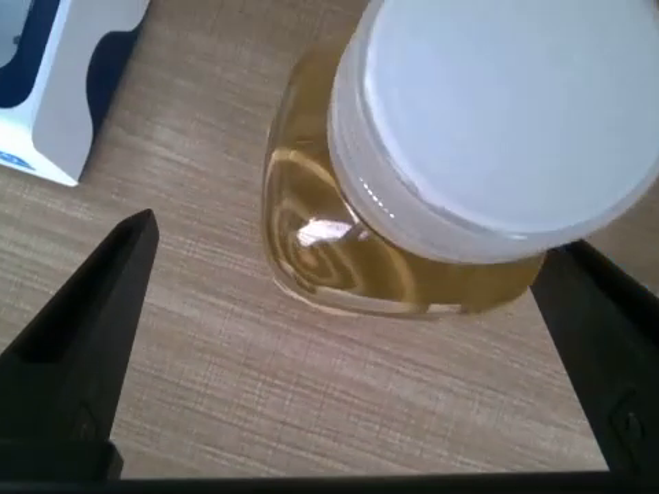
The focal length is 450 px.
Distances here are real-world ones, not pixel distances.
The estimated distance from the spot at pixel (x=202, y=453) to the spot at pixel (x=89, y=214) is 127 millimetres.
The spot at pixel (x=25, y=284) is at a depth of 203 millimetres.
The spot at pixel (x=120, y=59) is at a depth of 214 millimetres.
Between the spot at pixel (x=25, y=284) and the spot at pixel (x=240, y=394), the distance is 116 millimetres.
